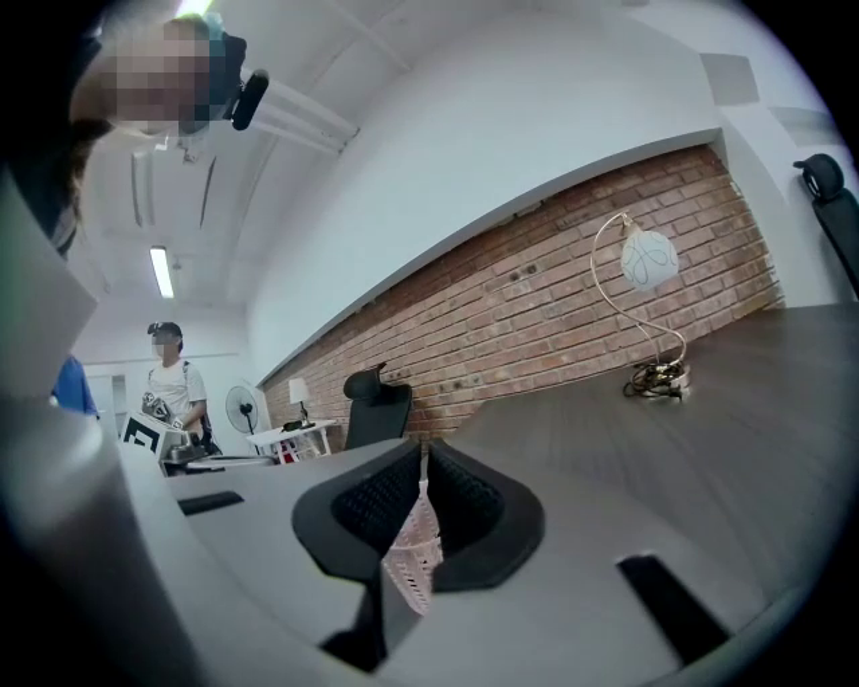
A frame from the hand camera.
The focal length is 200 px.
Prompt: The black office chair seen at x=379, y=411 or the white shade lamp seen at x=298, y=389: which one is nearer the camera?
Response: black office chair

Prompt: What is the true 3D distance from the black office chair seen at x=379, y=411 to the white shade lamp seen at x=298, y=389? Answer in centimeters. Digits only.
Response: 80.3

